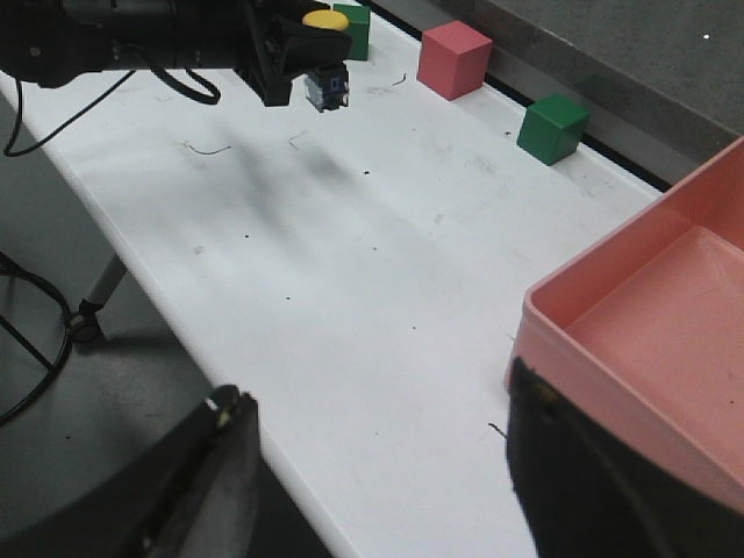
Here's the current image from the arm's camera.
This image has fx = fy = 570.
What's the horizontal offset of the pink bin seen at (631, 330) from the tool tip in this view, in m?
Right 0.214m
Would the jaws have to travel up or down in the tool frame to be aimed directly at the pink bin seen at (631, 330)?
Down
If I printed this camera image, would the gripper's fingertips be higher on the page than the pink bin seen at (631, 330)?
No
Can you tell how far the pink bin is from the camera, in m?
0.480m
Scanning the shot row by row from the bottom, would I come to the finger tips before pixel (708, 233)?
Yes
